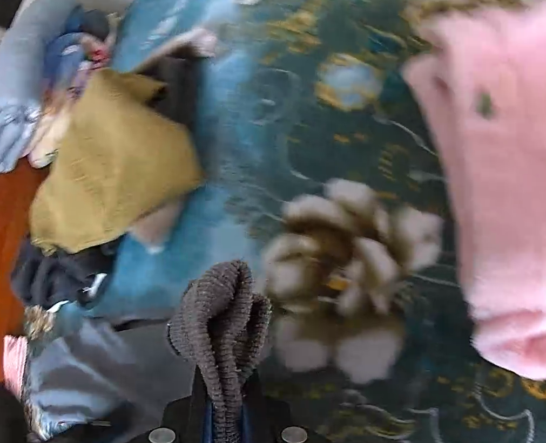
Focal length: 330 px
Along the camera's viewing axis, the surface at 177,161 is 398 millimetres out.
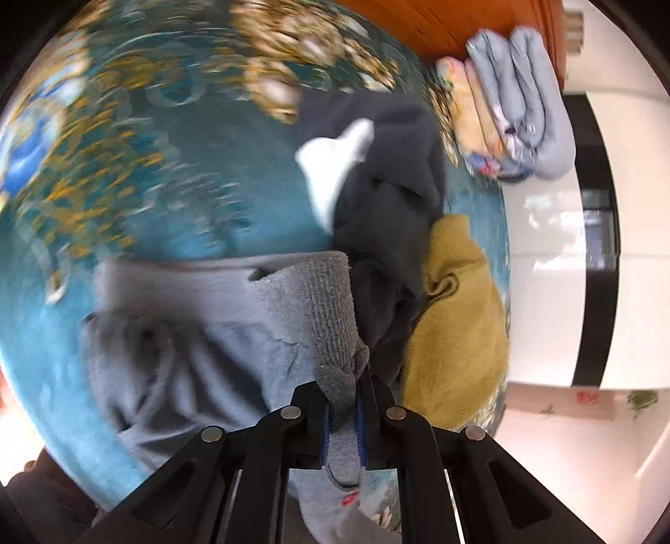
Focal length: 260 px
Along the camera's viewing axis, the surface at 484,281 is 306 millimetres out.
